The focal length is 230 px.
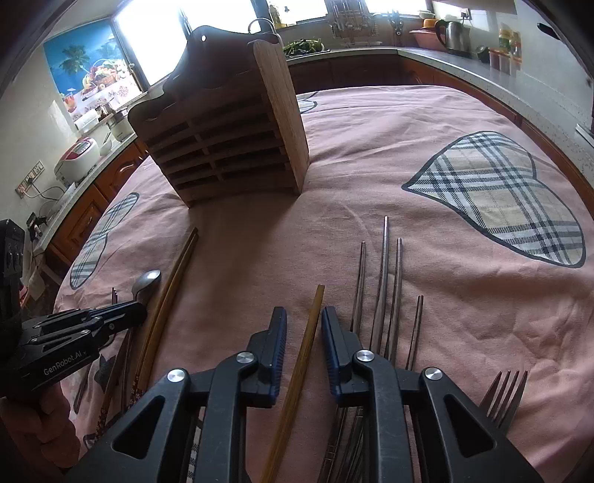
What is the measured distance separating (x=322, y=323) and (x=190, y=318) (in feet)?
0.315

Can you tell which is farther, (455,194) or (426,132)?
(426,132)

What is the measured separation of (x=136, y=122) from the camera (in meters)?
0.150

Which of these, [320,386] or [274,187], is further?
[274,187]

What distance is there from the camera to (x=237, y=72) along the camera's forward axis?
11.9 centimetres

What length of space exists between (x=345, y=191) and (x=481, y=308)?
0.139 metres

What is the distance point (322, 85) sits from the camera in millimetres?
960

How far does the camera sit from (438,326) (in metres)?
0.104

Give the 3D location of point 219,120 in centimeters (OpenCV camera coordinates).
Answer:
(-6.4, -10.5, 14.8)

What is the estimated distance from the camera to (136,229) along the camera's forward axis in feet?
0.804

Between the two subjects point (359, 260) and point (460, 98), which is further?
point (460, 98)

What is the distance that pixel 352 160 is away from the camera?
0.213 metres

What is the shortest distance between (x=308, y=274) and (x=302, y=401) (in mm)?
77

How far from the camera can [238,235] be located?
0.184m

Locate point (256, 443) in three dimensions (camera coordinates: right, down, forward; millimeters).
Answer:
(-24, 99, 89)

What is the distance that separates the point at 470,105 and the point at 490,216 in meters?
0.302

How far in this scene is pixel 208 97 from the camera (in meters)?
0.131
